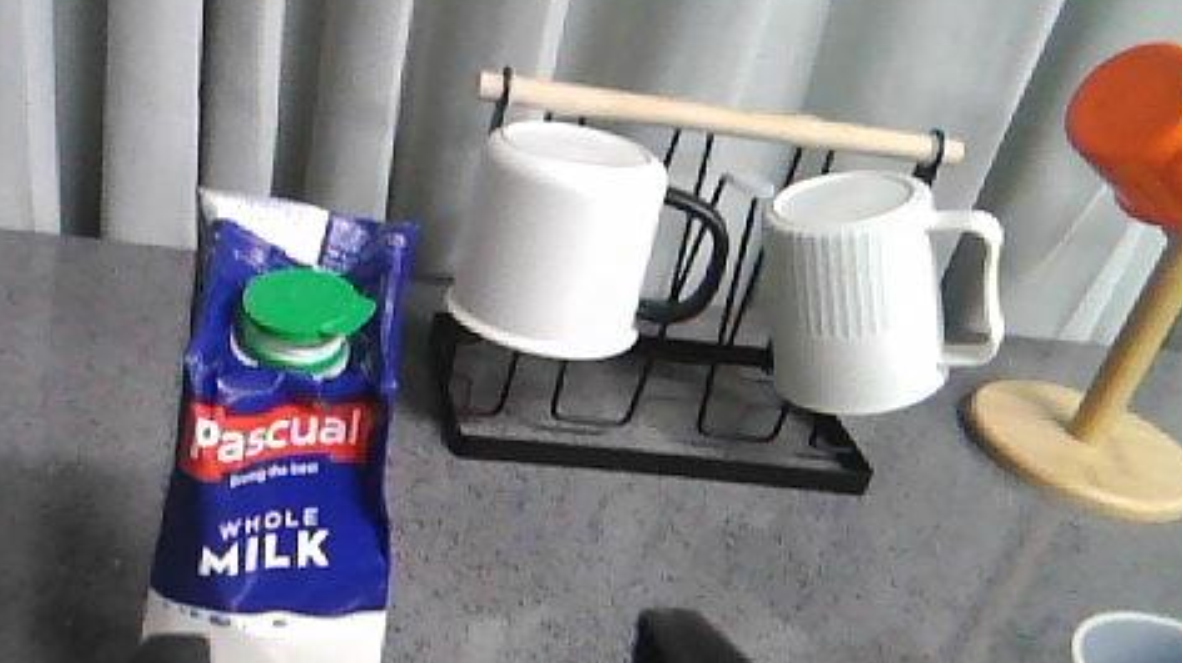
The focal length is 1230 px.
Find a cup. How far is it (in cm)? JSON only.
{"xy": [847, 281], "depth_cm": 57.2}
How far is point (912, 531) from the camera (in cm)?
63.7
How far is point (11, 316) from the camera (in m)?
0.656
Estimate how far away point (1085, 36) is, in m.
0.794
